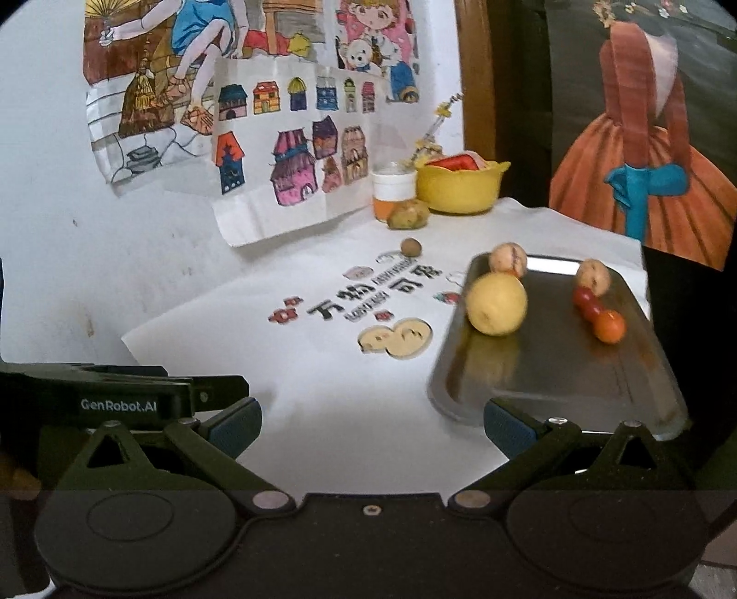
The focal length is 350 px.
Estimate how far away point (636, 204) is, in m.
0.69
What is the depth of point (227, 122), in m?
0.36
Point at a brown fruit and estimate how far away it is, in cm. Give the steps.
Pixel: (408, 214)
Endpoints: (387, 221), (429, 210)
Span in pixels = sqrt((429 - 387)**2 + (221 - 210)**2) = 43 px
Real span ~ 7.4 cm
Distance = focal length * real span / span in pixels = 350 * 7.4 / 43 = 60.2 cm
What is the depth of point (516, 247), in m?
0.38
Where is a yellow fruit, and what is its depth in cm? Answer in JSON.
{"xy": [496, 304], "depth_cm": 27.9}
